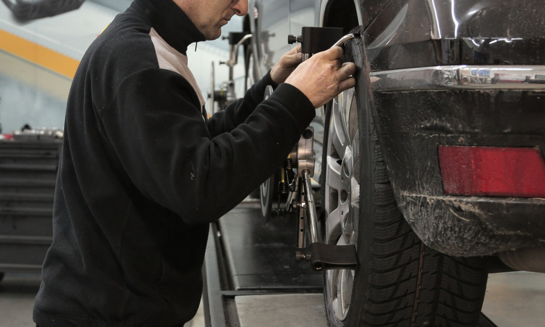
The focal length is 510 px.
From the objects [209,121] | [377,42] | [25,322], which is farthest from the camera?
[25,322]

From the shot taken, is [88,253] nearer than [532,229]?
No

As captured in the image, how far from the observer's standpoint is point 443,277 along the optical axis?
1052mm

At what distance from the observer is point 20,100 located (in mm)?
6641

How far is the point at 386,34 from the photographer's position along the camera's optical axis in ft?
3.03

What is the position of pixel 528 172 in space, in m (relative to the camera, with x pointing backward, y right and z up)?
(-0.80, 0.40, -0.01)

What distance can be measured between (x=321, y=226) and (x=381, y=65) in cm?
86

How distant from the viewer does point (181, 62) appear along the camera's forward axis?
44.0 inches

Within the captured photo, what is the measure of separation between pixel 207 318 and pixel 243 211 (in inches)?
56.4

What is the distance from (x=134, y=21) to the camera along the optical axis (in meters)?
1.07

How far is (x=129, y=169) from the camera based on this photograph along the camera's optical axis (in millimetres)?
973

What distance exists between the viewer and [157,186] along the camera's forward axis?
0.93 metres

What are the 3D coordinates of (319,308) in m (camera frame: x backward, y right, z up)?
(-1.78, 0.16, -0.50)

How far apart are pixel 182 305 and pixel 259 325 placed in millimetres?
502

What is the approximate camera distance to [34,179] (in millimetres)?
3012

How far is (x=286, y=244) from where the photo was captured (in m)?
2.55

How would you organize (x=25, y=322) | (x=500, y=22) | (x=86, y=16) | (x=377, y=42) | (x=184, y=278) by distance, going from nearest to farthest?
1. (x=500, y=22)
2. (x=377, y=42)
3. (x=184, y=278)
4. (x=25, y=322)
5. (x=86, y=16)

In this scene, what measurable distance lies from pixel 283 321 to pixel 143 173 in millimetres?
903

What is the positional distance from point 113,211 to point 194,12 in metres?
0.45

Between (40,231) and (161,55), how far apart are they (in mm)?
2393

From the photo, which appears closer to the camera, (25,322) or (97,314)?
(97,314)

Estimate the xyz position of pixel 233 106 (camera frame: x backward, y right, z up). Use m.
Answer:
(-1.57, -0.12, 0.17)
